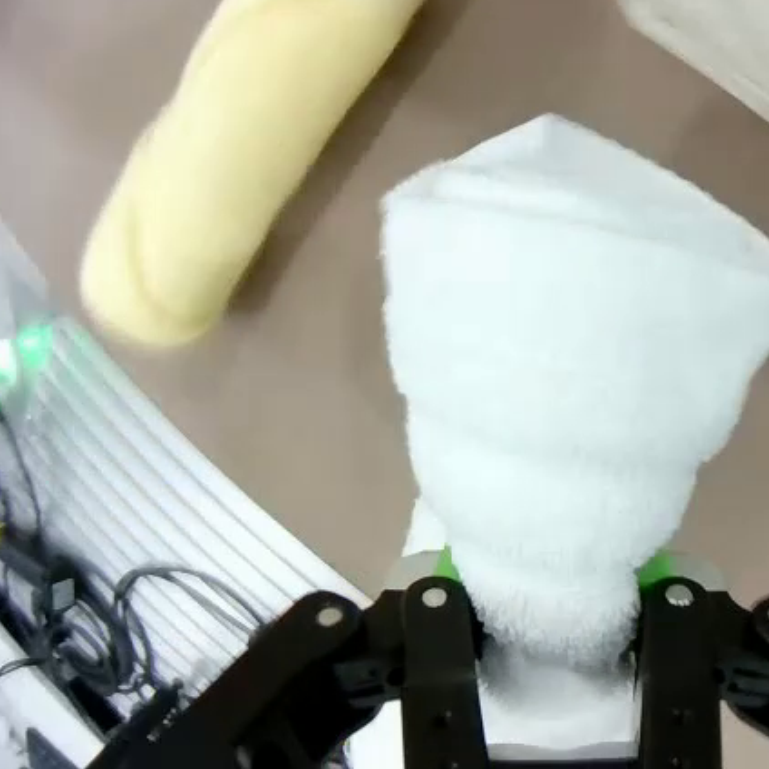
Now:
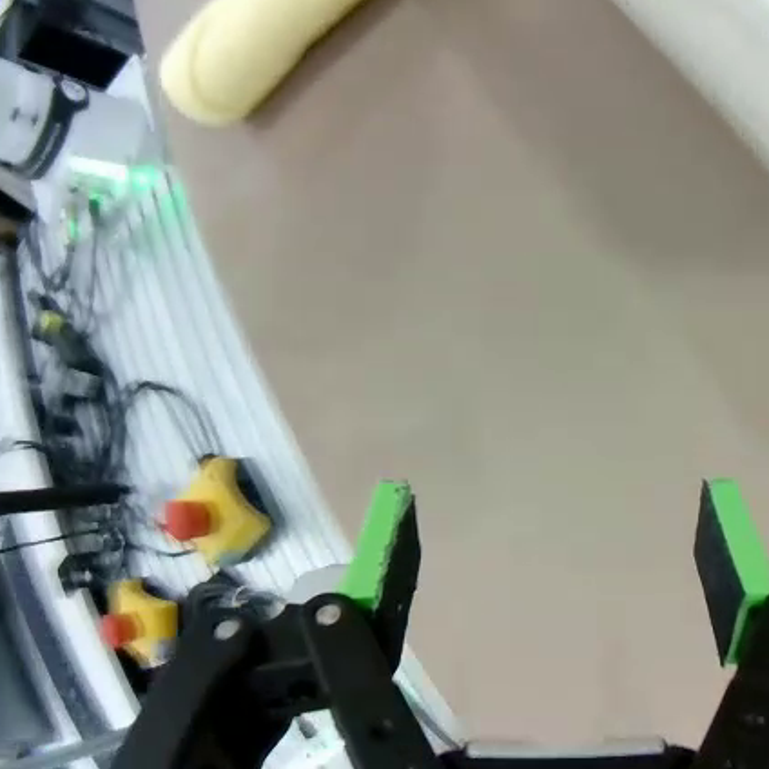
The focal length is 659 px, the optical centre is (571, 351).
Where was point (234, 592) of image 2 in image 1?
hidden
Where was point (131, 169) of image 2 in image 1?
[14, 337]
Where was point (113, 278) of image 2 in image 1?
[45, 463]
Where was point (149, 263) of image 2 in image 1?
[85, 438]
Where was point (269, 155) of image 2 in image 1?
[269, 344]
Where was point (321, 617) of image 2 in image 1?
on the gripper
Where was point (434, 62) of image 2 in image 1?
hidden
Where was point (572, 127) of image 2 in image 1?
hidden
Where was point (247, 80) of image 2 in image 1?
[220, 274]
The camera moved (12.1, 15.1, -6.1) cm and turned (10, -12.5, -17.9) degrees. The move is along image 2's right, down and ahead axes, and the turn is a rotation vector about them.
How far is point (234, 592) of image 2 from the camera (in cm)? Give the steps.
Same point in image 1: hidden, so can't triangulate
Depth by eye ≈ 55.9 cm
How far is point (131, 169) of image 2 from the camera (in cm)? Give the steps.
Same point in image 1: (14, 337)
Lens distortion: too large to triangulate
Depth by eye ≈ 65.8 cm
